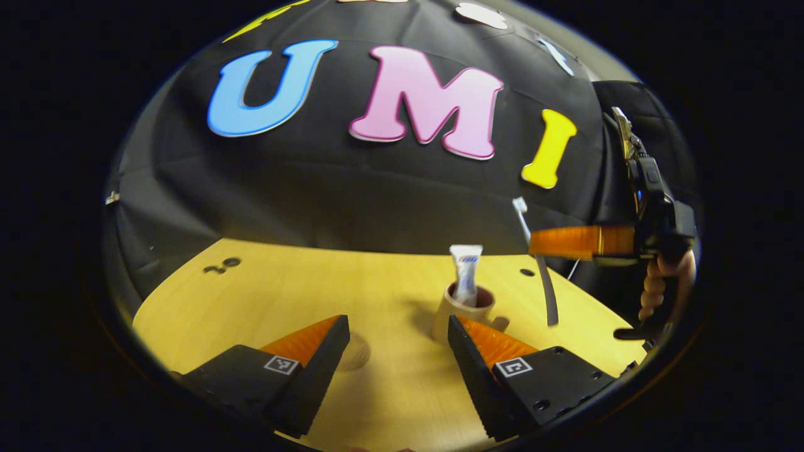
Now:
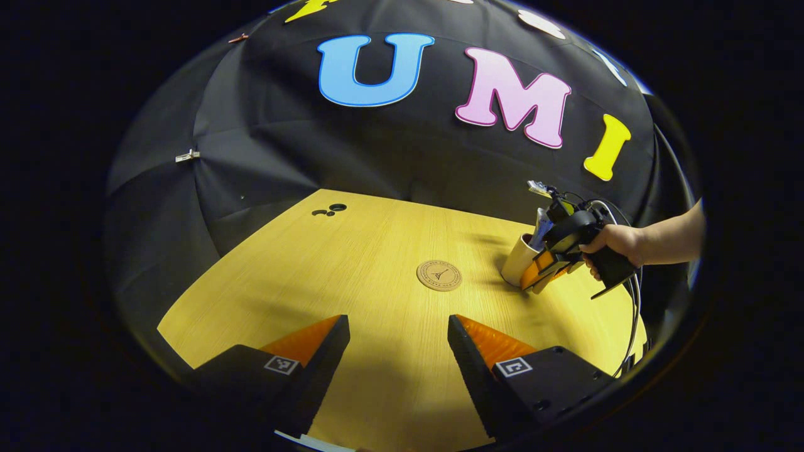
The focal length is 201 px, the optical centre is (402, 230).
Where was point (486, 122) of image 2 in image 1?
[391, 136]
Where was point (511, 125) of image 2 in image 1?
[425, 137]
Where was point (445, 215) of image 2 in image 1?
[356, 260]
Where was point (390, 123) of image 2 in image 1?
[277, 152]
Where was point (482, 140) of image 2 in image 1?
[389, 161]
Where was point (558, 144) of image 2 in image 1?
[488, 154]
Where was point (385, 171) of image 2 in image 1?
[279, 213]
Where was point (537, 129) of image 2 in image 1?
[461, 137]
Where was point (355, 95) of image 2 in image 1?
[239, 122]
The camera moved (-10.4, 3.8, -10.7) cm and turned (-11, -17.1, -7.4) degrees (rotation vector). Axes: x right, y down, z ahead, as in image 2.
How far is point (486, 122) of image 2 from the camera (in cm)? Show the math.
Match in image 1: (391, 136)
Lens distortion: too large to triangulate
Estimated depth ≈ 43.2 cm
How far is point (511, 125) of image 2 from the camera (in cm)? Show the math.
Match in image 1: (425, 137)
Lens distortion: too large to triangulate
Estimated depth ≈ 42.7 cm
